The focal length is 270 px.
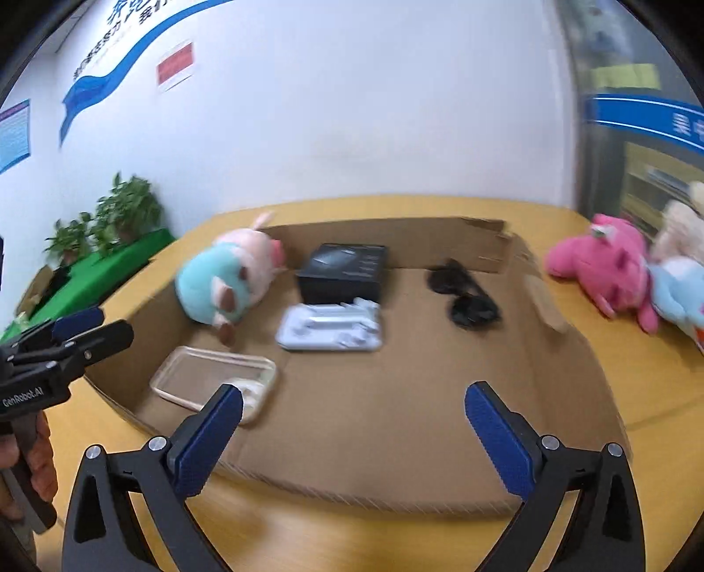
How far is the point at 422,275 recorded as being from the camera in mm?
375

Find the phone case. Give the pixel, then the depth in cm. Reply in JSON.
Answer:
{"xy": [207, 374], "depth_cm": 26.0}

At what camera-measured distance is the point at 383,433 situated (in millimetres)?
194

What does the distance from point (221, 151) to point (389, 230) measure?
2.717ft

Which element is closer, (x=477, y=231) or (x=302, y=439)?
(x=302, y=439)

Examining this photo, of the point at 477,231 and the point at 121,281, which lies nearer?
the point at 477,231

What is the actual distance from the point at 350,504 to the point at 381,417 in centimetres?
7.6

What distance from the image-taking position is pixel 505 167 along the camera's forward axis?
2.207 ft

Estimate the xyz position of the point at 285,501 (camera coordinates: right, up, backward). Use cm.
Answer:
(-4.9, -14.3, -15.5)

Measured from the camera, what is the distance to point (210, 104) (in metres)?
0.69

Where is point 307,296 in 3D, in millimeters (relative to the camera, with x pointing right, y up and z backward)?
(-56, 10, -335)

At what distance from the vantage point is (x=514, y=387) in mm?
206

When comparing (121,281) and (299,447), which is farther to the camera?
(121,281)

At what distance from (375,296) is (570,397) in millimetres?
230

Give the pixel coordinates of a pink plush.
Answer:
[603,260]

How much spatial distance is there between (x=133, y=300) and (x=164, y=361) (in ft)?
0.99

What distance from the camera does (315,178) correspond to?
32.47 inches

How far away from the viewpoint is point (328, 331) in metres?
0.28

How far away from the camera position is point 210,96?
669 mm
